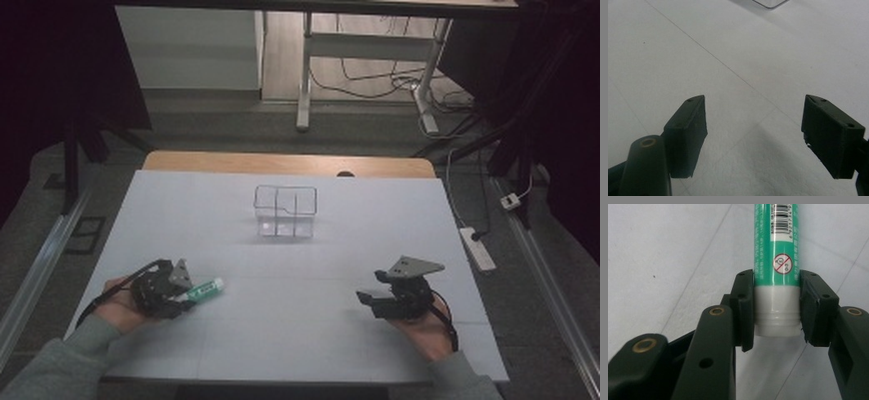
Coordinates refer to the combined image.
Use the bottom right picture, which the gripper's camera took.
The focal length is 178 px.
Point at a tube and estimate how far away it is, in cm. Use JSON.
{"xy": [775, 265], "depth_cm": 8.1}
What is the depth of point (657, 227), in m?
0.133
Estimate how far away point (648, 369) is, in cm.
4.9
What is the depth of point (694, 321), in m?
0.127
